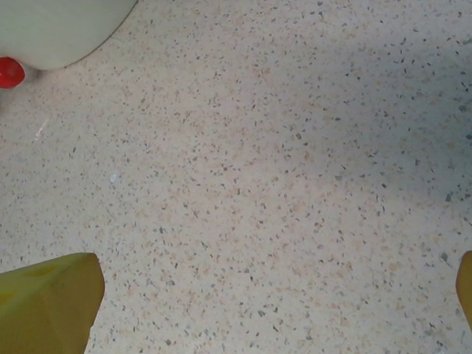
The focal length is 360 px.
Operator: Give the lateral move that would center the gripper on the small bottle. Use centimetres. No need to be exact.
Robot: left: 27 centimeters
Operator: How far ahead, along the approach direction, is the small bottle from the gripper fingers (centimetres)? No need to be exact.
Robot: 28 centimeters
